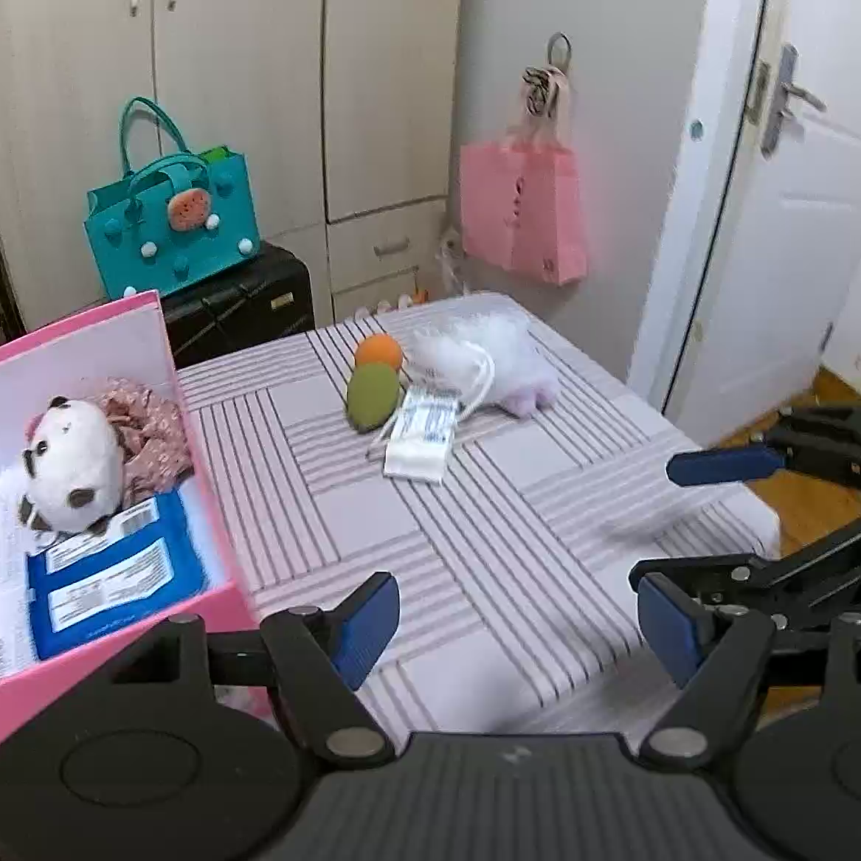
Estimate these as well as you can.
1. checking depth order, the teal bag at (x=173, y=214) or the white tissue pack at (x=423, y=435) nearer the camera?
Between the teal bag at (x=173, y=214) and the white tissue pack at (x=423, y=435), the lens is nearest to the white tissue pack.
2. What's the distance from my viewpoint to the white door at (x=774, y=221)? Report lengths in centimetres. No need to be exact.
In camera coordinates, the white door at (x=774, y=221) has a depth of 99 cm.
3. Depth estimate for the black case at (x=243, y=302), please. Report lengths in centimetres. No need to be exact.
The distance between the lens and the black case at (x=243, y=302) is 86 cm.
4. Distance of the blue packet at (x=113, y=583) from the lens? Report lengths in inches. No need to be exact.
In camera coordinates, the blue packet at (x=113, y=583) has a depth of 10 in.
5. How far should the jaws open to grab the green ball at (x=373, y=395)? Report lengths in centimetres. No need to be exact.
Side to side, the width of the green ball at (x=373, y=395) is about 4 cm.
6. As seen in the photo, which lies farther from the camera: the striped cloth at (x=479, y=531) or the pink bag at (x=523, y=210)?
From the camera's viewpoint, the farther of the striped cloth at (x=479, y=531) and the pink bag at (x=523, y=210) is the pink bag.
